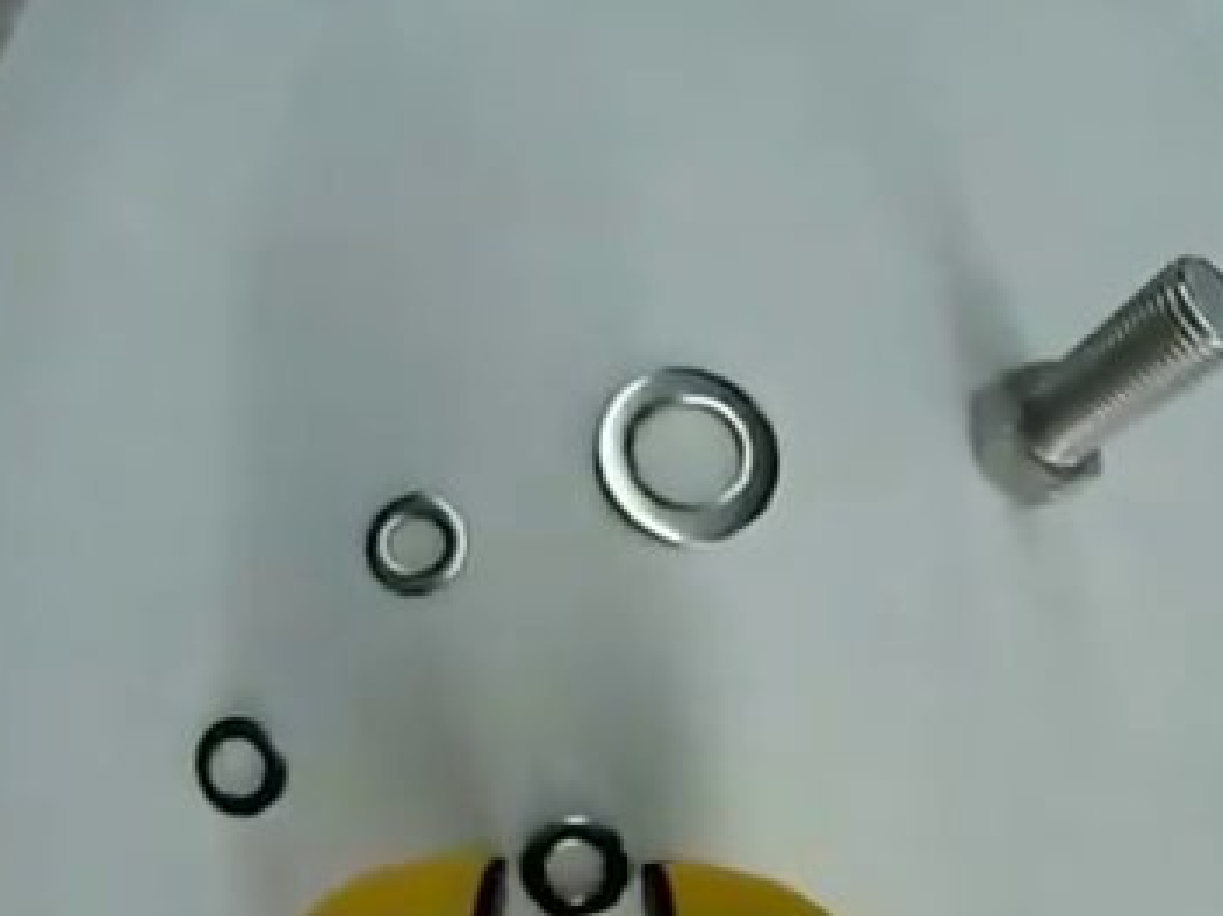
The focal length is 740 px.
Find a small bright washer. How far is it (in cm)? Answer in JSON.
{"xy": [419, 541], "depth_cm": 13.7}
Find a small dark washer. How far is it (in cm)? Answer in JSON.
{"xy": [573, 868], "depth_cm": 12.2}
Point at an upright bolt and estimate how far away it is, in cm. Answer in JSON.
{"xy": [1109, 384], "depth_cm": 10.1}
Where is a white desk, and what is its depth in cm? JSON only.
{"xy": [102, 322], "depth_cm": 15.2}
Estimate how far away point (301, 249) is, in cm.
15.5
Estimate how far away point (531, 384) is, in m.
0.145
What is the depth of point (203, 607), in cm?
13.5
